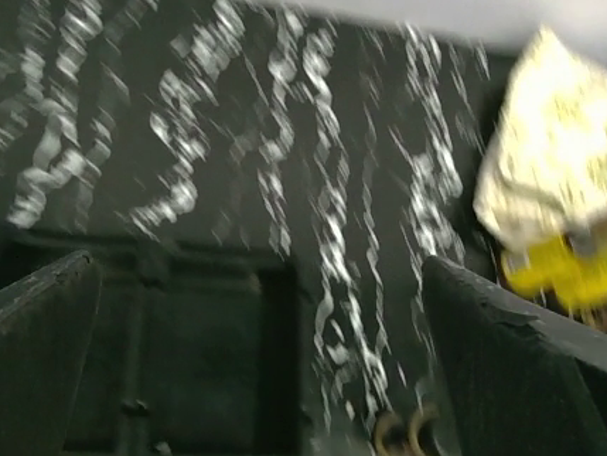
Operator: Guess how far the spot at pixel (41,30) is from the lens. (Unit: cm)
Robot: 54
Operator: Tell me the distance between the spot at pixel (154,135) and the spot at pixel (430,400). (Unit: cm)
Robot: 36
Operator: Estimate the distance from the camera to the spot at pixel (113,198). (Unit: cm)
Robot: 50
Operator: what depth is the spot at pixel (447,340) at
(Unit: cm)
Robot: 13
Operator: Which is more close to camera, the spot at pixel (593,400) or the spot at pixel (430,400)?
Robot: spot at pixel (593,400)
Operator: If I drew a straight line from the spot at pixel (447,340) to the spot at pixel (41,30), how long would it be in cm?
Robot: 56
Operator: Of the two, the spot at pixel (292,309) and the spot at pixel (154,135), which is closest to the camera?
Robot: spot at pixel (292,309)
